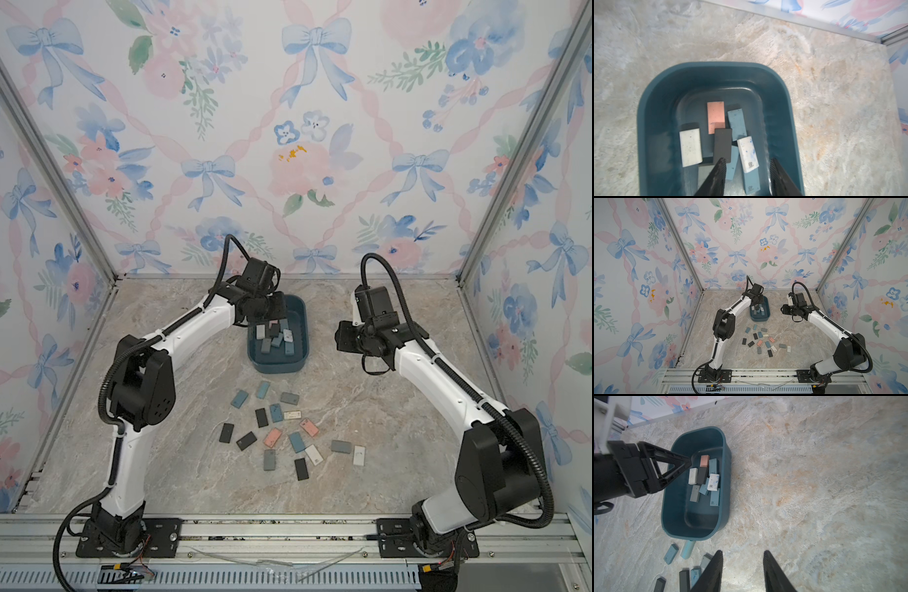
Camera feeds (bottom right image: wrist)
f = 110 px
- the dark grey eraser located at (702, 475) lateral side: Left.
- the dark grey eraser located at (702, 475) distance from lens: 0.301m.
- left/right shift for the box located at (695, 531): Left: 0.122m.
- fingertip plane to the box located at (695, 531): 0.145m.
